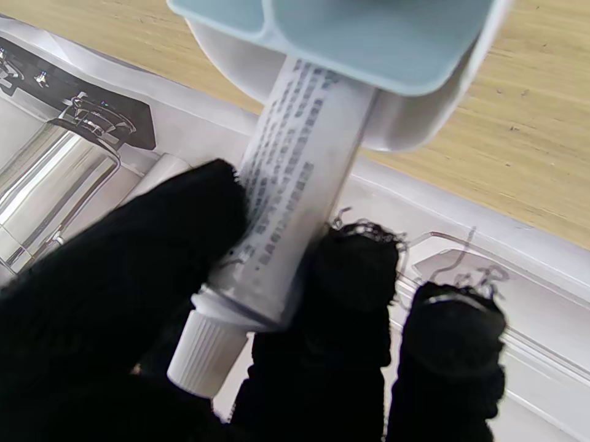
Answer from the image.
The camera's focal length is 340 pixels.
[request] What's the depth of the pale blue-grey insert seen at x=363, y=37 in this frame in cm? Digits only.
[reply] 8.6
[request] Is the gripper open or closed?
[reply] It is closed around a white tube.
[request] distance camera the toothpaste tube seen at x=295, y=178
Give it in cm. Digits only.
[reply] 9.1
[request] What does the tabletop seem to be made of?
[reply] It seems to be made of light wood or a wood-look material.
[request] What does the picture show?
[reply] Black fingers hold a white tube with a ridged cap, its other end at a pale blue and white holder, above a wood-look surface and a pale area printed with pictures.
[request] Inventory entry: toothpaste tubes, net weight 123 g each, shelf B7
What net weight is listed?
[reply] 123 g
